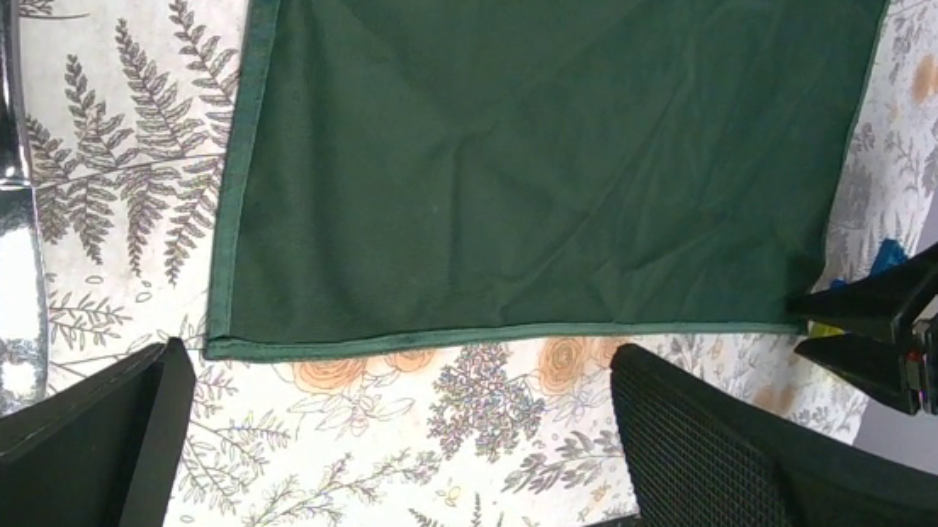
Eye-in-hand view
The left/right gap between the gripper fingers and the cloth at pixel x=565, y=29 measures 3 in right.
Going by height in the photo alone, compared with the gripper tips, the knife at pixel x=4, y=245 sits higher.
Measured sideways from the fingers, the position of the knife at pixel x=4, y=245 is 4 in left.
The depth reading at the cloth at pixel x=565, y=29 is 13 in.
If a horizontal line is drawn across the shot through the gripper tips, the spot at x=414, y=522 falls below it.
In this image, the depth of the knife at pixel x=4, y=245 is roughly 8 in.
